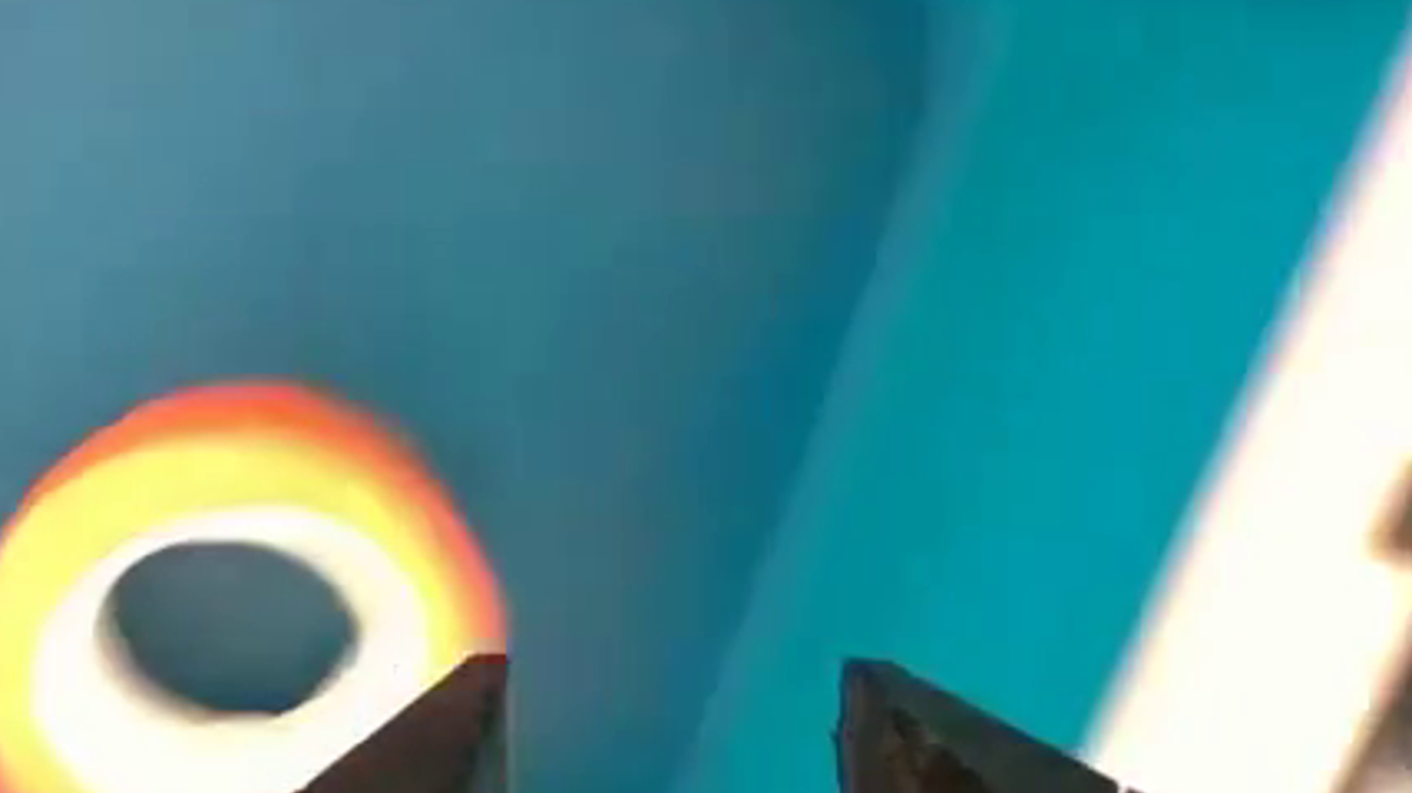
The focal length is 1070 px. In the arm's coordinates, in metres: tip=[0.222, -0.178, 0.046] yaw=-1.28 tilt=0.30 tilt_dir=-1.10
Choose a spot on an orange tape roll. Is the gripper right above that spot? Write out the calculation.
Orange tape roll: pixel (216, 665)
Going straight down, the gripper lands at: (528, 525)
Gap right in the image ≈ -0.047 m
Gap up in the image ≈ -0.017 m
Image right, in the arm's axes = (cos(yaw), sin(yaw)) = (cos(-1.28), sin(-1.28)) = (0.287, -0.958)
Image up, in the arm's axes = (-sin(yaw), cos(yaw)) = (0.958, 0.287)
Move = gap right * image right + gap up * image up = -0.047 * (0.287, -0.958) + (-0.017) * (0.958, 0.287) = (-0.030, 0.040) m
New position = tip + move = (0.222, -0.178) + (-0.030, 0.040) = (0.192, -0.138) m
Distance to move = sqrt((-0.030)^2 + 0.040^2) = 0.050 m
Lined up (within 0.02 m)? 0.050 >= 0.02, so no
